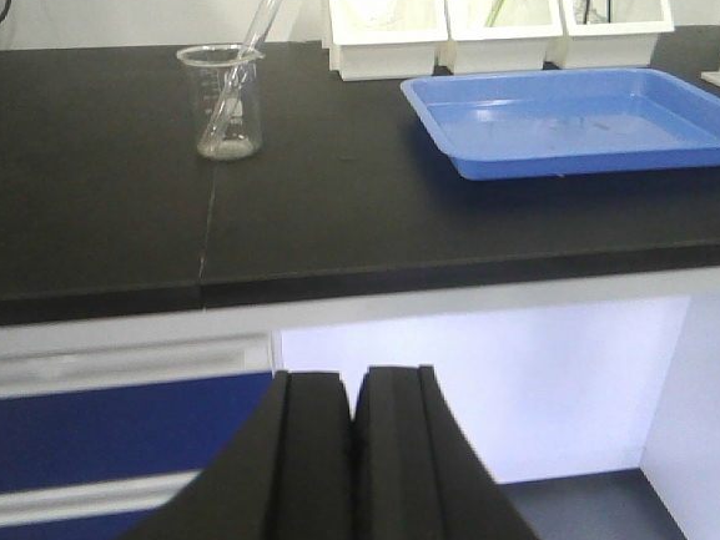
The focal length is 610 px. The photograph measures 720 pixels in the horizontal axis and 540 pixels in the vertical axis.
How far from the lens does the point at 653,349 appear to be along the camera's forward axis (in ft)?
3.467

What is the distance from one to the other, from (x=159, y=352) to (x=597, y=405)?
87.5cm

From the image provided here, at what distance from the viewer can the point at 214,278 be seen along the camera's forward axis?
17.02 inches

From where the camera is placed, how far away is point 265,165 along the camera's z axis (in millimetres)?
601

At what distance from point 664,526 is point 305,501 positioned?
4.133 ft

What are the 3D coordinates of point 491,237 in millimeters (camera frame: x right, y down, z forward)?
(103, -25, 481)

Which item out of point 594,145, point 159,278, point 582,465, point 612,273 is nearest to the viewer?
point 159,278

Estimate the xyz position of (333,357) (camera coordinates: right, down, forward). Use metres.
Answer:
(-0.040, 0.136, 0.961)

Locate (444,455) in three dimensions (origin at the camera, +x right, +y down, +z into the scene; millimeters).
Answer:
(13, 27, 92)

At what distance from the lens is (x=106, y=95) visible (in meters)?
0.791

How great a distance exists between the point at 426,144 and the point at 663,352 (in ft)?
2.196

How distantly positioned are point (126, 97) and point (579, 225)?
0.586 m

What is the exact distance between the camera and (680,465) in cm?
108.6

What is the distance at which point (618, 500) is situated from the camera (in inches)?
46.44

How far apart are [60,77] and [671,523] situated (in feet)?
4.121

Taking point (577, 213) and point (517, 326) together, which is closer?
point (577, 213)

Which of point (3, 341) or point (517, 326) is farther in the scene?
point (517, 326)

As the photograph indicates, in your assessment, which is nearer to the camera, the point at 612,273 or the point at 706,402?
the point at 612,273

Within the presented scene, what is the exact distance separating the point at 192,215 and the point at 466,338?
57.8 cm

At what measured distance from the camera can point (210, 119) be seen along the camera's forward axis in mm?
588

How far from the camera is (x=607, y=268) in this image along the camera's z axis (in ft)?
1.551

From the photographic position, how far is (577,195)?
1.778ft

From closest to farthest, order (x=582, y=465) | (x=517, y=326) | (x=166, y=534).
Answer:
1. (x=166, y=534)
2. (x=517, y=326)
3. (x=582, y=465)
